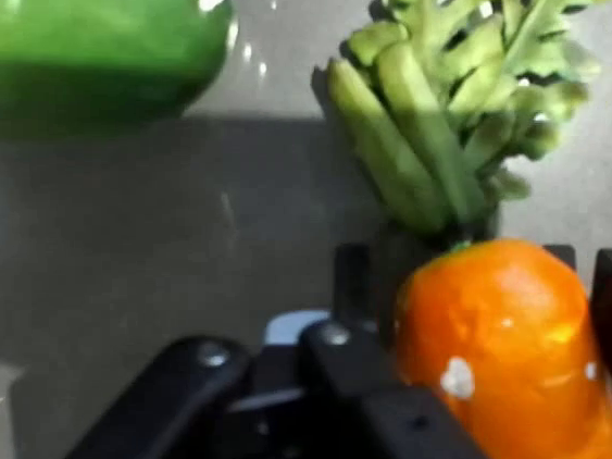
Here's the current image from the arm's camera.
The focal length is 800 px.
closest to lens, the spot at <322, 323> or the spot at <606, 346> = spot at <322, 323>
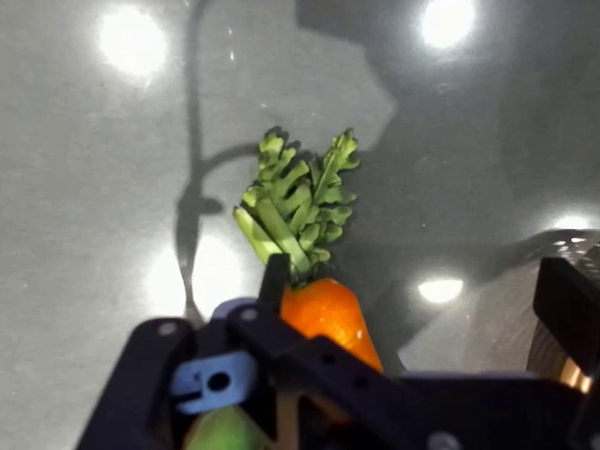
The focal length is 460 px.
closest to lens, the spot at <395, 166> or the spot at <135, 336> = spot at <135, 336>
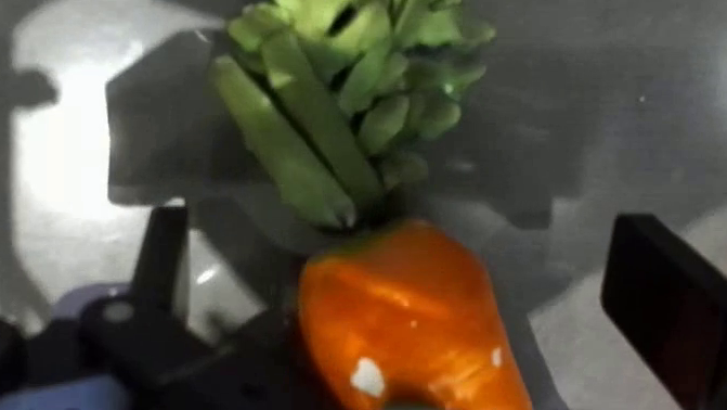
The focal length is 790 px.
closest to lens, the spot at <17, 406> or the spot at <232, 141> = spot at <17, 406>
